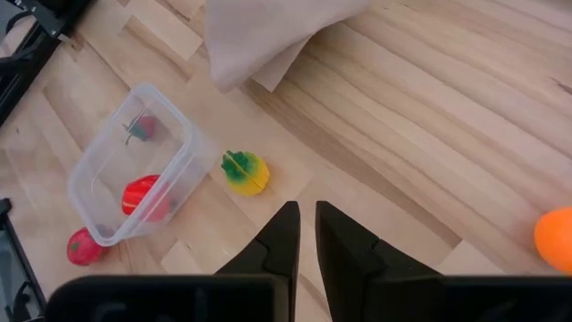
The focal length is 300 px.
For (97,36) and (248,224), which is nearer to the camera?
(248,224)

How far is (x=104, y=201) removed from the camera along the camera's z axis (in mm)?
390

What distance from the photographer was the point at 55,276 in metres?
0.449

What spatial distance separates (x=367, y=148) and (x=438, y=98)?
89 millimetres

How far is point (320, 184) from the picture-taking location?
0.334 meters

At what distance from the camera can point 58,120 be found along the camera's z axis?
0.526 m

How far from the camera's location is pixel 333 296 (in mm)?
87

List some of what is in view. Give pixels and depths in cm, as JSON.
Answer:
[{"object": "orange fruit", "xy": [556, 237], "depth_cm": 23.0}]

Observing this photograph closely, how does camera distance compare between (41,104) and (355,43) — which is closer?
(355,43)

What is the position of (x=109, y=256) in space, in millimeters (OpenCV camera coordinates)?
(-255, 137, 420)

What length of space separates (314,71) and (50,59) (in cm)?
54.8

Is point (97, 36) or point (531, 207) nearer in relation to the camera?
point (531, 207)

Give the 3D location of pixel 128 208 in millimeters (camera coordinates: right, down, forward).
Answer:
(-192, 58, 356)

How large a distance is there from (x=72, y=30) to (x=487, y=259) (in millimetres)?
752

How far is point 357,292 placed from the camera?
0.067 m

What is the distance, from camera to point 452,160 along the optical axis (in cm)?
29.4

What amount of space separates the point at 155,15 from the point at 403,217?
491mm

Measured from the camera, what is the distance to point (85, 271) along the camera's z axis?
0.431 m
